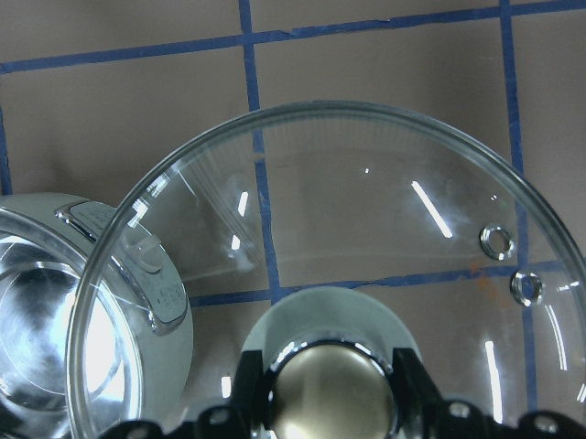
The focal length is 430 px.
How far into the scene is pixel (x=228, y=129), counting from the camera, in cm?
20.5 centimetres
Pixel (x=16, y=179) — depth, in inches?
15.9 inches
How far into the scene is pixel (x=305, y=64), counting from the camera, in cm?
39.3 centimetres
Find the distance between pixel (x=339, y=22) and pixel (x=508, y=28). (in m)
0.154 metres
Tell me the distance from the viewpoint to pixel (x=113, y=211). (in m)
0.348 metres
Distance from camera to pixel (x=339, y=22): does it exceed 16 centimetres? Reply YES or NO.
YES
